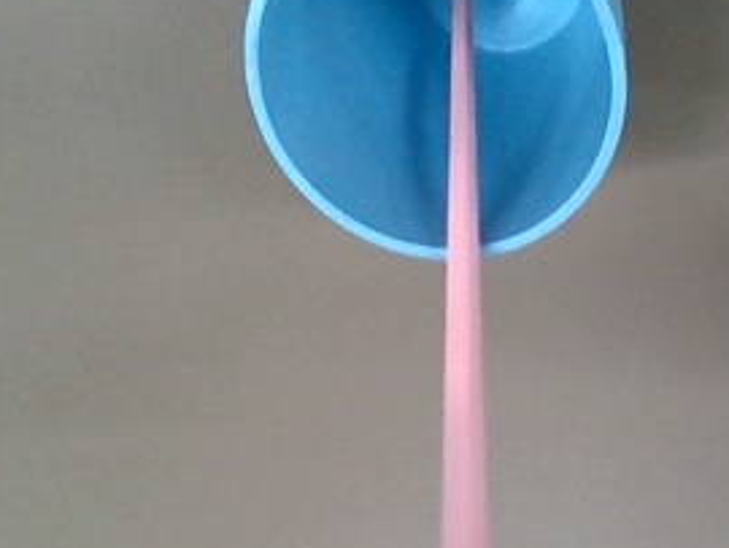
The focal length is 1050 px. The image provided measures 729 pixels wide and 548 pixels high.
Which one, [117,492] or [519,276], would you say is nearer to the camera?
[519,276]

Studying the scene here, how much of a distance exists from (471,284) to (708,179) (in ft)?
0.49

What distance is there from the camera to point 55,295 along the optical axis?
0.40 metres

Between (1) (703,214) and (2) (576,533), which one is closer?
(1) (703,214)

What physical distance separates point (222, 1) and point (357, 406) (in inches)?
5.85

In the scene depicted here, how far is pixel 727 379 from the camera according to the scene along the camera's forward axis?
1.150 feet

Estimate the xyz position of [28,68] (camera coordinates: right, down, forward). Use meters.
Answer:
(-0.105, -0.063, 0.360)

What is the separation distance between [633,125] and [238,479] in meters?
0.21

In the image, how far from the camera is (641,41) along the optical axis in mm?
306

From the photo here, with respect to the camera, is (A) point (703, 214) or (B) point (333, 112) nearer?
(B) point (333, 112)

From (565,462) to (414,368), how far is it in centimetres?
6.8

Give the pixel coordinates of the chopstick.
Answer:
[460, 446]

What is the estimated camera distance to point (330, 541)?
1.418 feet

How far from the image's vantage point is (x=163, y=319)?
39.6cm

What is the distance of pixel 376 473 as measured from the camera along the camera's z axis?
40.9cm

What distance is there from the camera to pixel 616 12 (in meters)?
0.21

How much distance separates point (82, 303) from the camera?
1.315 ft

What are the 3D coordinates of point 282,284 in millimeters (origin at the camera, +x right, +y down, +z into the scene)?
(-28, 5, 376)
